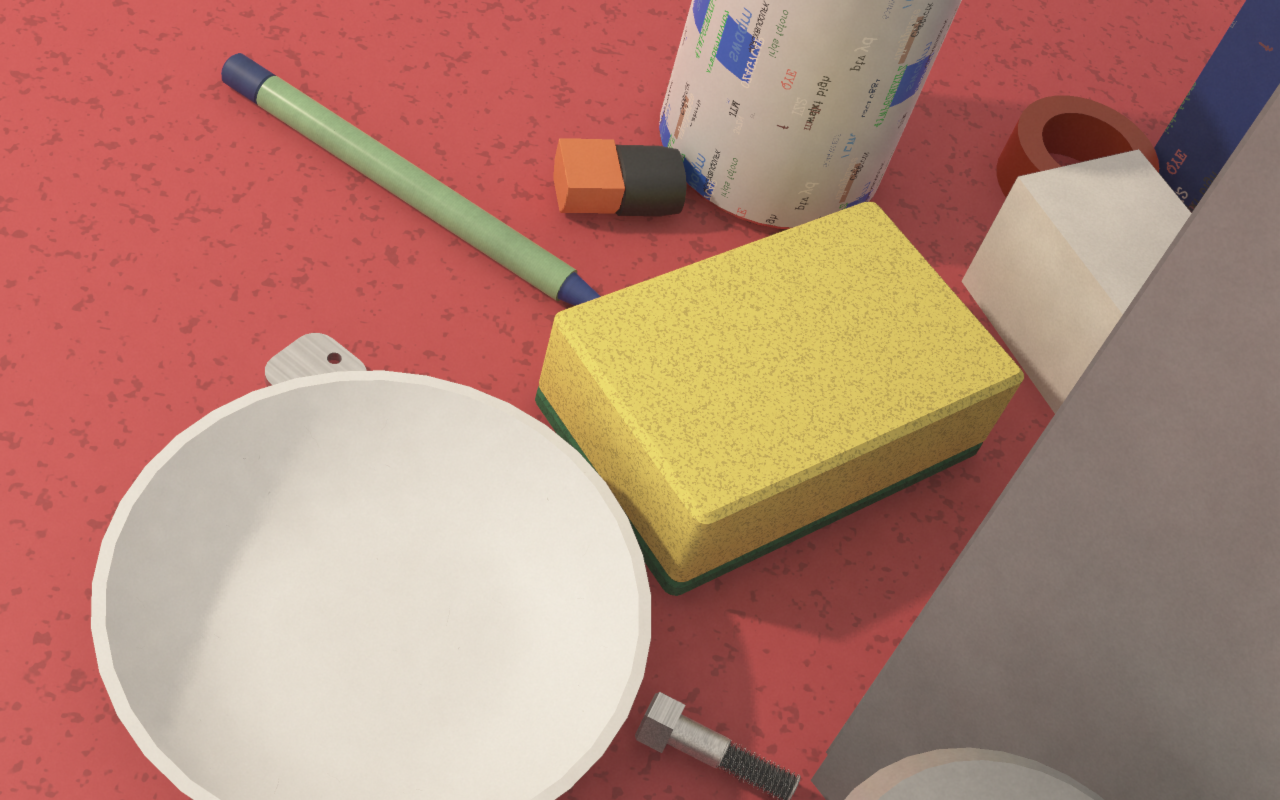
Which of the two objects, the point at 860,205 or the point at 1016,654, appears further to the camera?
the point at 860,205

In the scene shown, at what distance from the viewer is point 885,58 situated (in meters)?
0.442

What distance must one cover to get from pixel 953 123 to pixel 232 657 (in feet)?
1.010

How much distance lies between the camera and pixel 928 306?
1.438 ft

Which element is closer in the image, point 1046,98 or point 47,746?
point 47,746

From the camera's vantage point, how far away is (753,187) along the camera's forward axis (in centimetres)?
48.1

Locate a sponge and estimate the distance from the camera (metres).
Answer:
(772, 390), 0.409 metres

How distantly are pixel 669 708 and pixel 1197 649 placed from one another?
0.145 meters

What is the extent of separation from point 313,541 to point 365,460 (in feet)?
0.080

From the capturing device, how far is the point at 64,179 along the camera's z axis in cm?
45.4

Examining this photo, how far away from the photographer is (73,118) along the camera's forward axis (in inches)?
18.44

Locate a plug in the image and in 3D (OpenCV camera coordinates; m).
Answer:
(618,178), at (-0.006, -0.066, 0.475)

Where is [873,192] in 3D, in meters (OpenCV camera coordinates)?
(0.074, -0.066, 0.505)

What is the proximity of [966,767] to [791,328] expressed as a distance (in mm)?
183

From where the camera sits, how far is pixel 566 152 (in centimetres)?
47.8

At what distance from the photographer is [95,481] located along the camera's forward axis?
398 mm

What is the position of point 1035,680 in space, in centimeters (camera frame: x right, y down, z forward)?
(7.5, 5.3, 30.3)

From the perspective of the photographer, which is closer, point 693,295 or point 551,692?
point 551,692

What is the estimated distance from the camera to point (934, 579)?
430 millimetres
